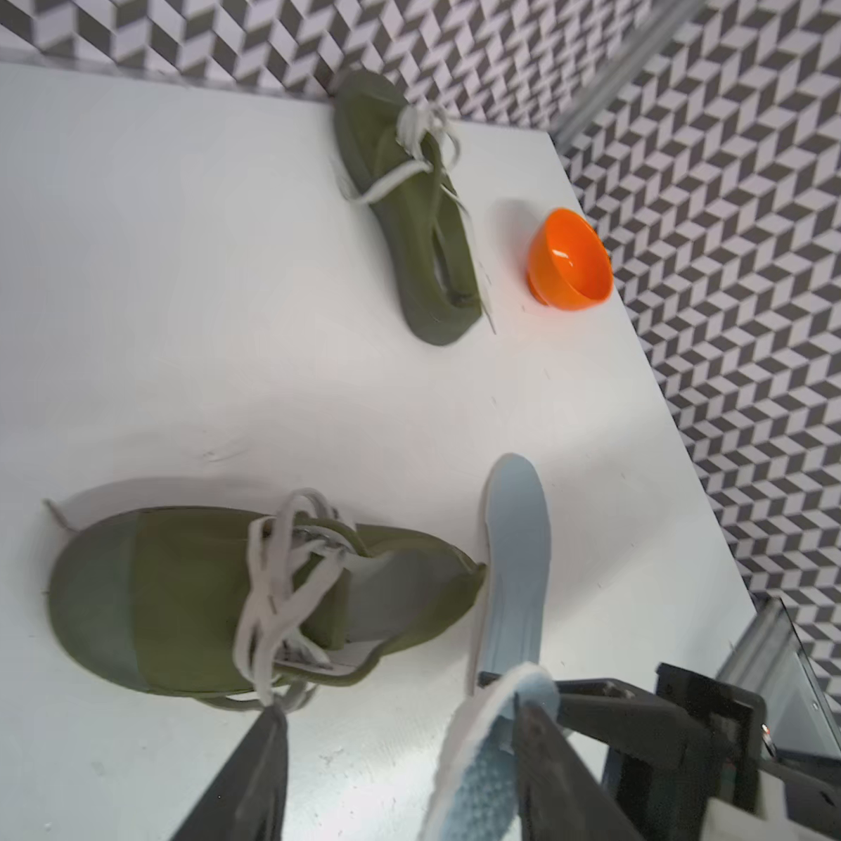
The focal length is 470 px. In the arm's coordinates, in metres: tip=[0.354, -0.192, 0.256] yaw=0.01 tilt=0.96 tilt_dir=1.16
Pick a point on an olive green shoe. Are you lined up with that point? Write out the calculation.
Olive green shoe: pixel (209, 605)
Spot straight below the gripper: (186, 664)
Gap right in the image ≈ 0.006 m
Gap up in the image ≈ 0.026 m
Image right, in the arm's axes = (cos(yaw), sin(yaw)) = (cos(0.01), sin(0.01)) = (1.000, 0.010)
Image up, in the arm's axes = (-sin(yaw), cos(yaw)) = (-0.010, 1.000)
Move = gap right · image right + gap up · image up = 0.006 · (1.000, 0.010) + 0.026 · (-0.010, 1.000) = (0.006, 0.026) m
Target = tip + move = (0.354, -0.192) + (0.006, 0.026) = (0.360, -0.166) m
Length of the move = √(0.006² + 0.026²) = 0.027 m
Lined up (within 0.02 m)? 0.027 ≥ 0.02, so no
